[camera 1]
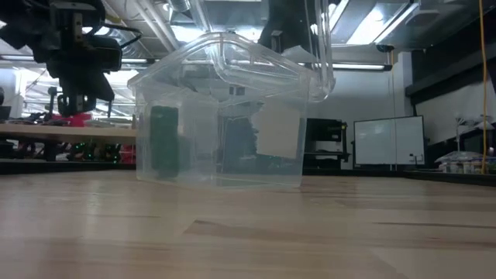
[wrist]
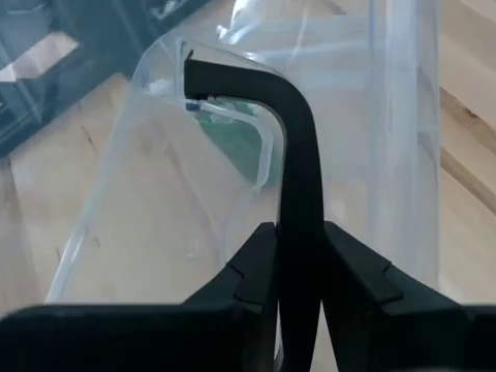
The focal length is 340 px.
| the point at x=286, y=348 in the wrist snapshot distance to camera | 93 millimetres |
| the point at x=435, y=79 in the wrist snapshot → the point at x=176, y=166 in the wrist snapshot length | 294 millimetres |
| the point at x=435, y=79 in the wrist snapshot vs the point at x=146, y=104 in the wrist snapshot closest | the point at x=435, y=79 in the wrist snapshot |
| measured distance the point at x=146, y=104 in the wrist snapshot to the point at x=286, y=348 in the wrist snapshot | 418 millimetres |
